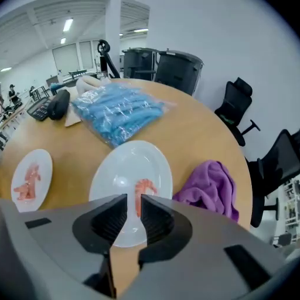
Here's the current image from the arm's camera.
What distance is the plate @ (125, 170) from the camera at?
14.7 cm
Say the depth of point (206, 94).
141.9 cm
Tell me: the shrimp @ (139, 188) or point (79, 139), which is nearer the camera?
the shrimp @ (139, 188)
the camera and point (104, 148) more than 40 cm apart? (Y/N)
N
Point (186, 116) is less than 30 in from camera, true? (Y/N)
Y
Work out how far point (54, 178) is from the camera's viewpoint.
10.7 cm
